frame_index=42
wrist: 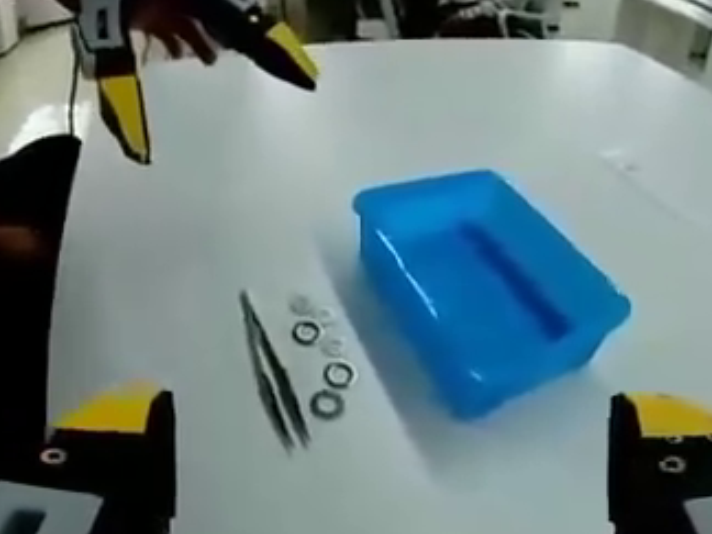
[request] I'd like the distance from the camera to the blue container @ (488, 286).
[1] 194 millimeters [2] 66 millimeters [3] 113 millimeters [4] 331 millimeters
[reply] 4
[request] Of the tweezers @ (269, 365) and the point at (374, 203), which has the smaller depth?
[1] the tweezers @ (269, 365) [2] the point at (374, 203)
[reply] 1
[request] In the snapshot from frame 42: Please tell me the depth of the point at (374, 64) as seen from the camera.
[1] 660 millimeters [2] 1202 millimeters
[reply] 1
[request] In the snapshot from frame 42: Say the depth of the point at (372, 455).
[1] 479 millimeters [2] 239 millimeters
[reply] 2
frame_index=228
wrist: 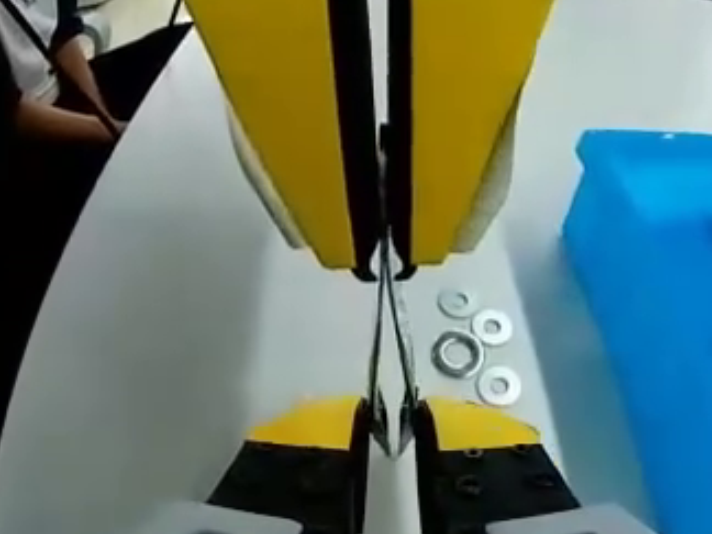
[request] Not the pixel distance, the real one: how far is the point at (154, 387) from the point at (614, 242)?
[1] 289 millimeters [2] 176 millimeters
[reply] 2
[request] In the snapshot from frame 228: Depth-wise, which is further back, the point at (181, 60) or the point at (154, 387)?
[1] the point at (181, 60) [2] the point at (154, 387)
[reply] 1
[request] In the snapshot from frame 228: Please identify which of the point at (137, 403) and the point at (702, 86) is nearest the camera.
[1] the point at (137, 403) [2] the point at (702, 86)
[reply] 1
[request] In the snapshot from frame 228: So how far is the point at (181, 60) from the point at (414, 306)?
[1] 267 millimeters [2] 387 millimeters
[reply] 1
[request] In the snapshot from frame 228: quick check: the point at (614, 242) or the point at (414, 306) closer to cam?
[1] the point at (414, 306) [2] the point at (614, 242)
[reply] 2
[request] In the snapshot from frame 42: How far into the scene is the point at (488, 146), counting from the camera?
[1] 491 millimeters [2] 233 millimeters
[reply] 1
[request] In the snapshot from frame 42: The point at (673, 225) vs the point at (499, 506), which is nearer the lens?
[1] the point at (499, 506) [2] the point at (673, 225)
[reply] 1
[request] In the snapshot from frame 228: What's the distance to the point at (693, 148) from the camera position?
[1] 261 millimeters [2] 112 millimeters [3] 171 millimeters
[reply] 3
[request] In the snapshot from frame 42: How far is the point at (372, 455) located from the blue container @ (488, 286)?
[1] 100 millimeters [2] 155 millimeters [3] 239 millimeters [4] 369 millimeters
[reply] 2
